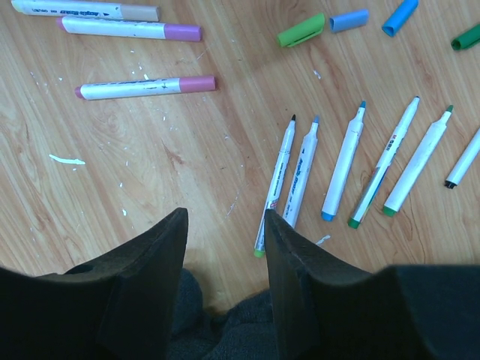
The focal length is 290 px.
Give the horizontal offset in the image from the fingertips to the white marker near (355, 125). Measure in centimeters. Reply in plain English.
Measured sideways from the fingers, the position of the white marker near (355, 125) is 11.0cm to the right.
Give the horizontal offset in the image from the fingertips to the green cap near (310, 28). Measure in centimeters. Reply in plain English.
Measured sideways from the fingers, the position of the green cap near (310, 28) is 6.8cm to the right.
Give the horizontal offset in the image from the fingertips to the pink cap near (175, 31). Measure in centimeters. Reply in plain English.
Measured sideways from the fingers, the position of the pink cap near (175, 31) is 4.6cm to the left.
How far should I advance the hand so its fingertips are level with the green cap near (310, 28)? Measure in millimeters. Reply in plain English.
Looking down the gripper's axis, the fingertips are behind the green cap near (310, 28) by 174mm.
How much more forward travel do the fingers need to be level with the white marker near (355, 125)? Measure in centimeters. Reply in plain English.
The axial distance from the jaws to the white marker near (355, 125) is 12.0cm.
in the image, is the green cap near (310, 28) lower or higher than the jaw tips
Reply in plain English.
In the image, the green cap near (310, 28) appears higher than the jaw tips.
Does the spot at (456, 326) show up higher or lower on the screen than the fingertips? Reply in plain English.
In the photo, the spot at (456, 326) appears lower than the fingertips.
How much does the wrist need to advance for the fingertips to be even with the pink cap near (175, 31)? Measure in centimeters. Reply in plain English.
Measured along the approach axis, the fingertips are short of the pink cap near (175, 31) by 17.2cm.
